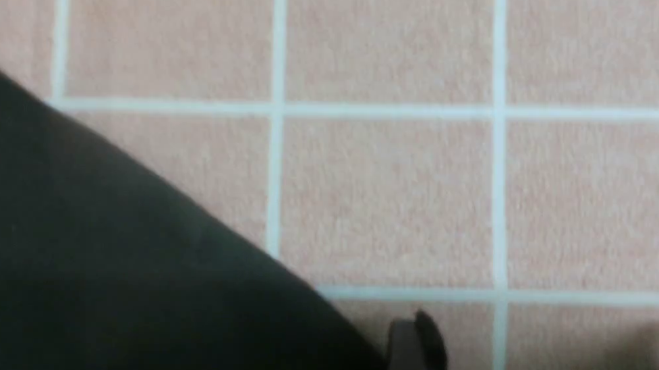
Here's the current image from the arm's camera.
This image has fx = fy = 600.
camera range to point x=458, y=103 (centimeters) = 12.1
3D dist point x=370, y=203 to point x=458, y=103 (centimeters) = 2.7
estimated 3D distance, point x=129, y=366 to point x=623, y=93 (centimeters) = 11.2
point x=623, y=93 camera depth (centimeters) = 11.9
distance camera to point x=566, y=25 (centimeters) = 12.1
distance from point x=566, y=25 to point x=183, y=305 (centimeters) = 9.5
